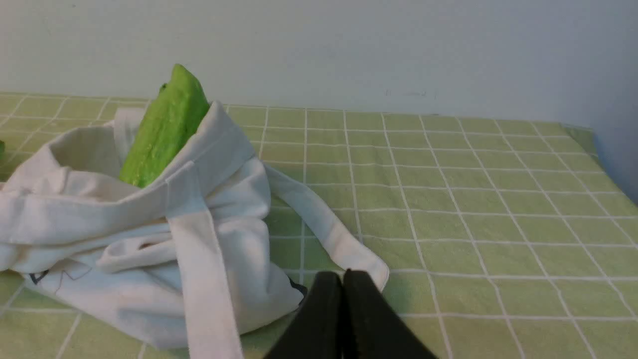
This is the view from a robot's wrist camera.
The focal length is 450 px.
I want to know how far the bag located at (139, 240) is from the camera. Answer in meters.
~0.262 m
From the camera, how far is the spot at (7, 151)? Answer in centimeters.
~45.2 cm
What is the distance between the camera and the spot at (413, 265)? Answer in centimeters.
~36.1 cm
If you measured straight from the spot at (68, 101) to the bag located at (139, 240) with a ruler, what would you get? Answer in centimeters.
~36.9 cm
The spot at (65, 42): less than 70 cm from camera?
yes
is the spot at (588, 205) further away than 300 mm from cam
yes
